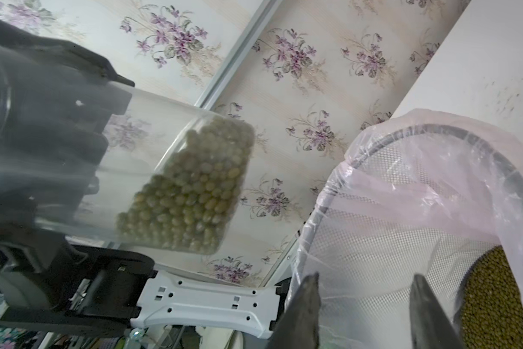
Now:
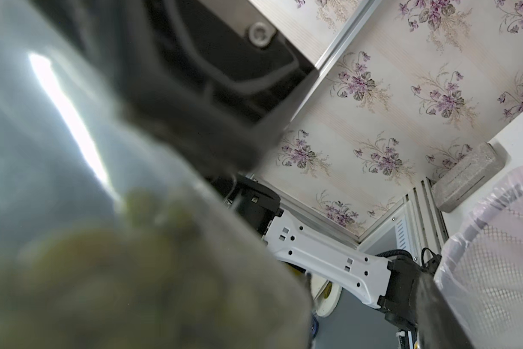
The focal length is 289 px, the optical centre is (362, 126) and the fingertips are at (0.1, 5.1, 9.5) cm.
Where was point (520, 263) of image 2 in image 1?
[357, 232]
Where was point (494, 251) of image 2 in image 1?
[338, 228]
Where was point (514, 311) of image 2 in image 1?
[360, 268]
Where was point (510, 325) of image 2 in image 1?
[360, 279]
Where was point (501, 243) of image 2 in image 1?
[342, 220]
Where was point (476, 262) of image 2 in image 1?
[326, 239]
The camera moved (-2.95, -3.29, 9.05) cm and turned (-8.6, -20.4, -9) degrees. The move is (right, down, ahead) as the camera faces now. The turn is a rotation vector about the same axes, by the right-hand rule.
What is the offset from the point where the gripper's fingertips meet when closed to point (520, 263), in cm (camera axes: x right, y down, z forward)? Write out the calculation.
Same point in image 1: (357, 232)
Lens distortion: small
Corrected for the turn = (357, 232) rotated by (8.6, 20.4, 9) degrees = (448, 195)
Parallax in x = 448 - 520 = -72 px
Pixels from centre = 448 - 362 = 86 px
Depth = (focal length * move right - pixels from centre * move ahead) / parallax = (289 * (-2.95) - 86 * 9.05) / (-72) = (-852.55 - 778.3) / (-72) = -1630.85 / (-72) = 22.7 cm
Right of the camera ~ 12.5 cm
Down from the camera ~ 10.0 cm
Offset = (right, down, depth) - fingertips = (12.5, 10.0, 22.7) - (0.1, 5.1, 9.5) = (12.4, 4.9, 13.2) cm
Is that point where the fingertips would close? no
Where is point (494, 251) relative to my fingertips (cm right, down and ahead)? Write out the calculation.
Same point in image 1: (338, 228)
Lens distortion: small
Corrected for the turn = (338, 228) rotated by (8.6, 20.4, 9) degrees = (429, 186)
Parallax in x = 429 - 494 = -65 px
Pixels from centre = 429 - 362 = 67 px
Depth = (focal length * move right - pixels from centre * move ahead) / parallax = (289 * (-2.95) - 67 * 9.05) / (-65) = (-852.55 - 606.35) / (-65) = -1458.9 / (-65) = 22.4 cm
Right of the camera ~ 10.3 cm
Down from the camera ~ 9.1 cm
Offset = (right, down, depth) - fingertips = (10.3, 9.1, 22.4) - (0.1, 5.1, 9.5) = (10.2, 4.0, 12.9) cm
Is that point where the fingertips would close? no
